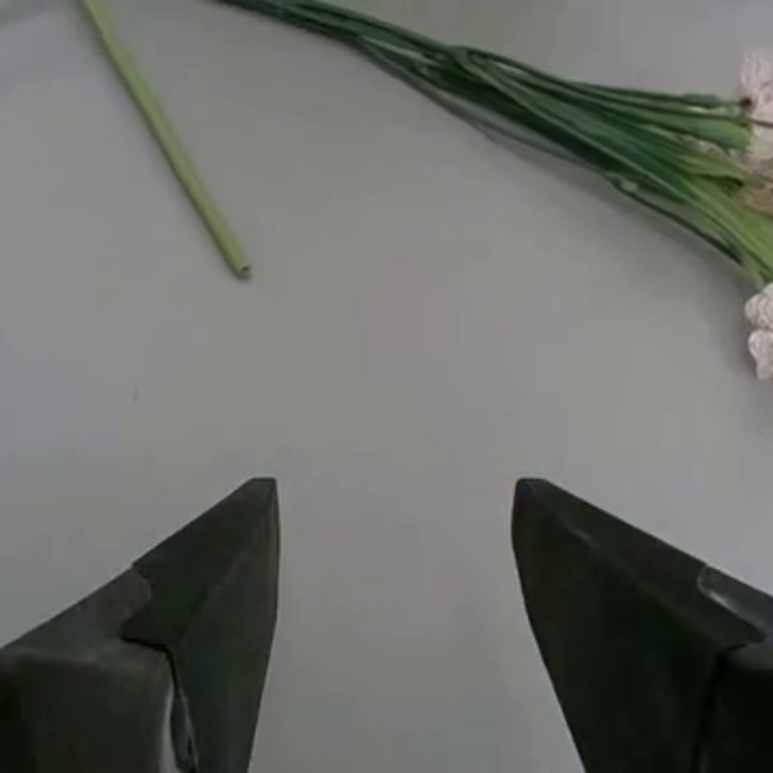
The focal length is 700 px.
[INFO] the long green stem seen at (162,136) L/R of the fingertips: left
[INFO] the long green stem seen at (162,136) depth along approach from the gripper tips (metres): 0.092
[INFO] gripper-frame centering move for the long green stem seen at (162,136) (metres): 0.054 to the left; 0.057 up
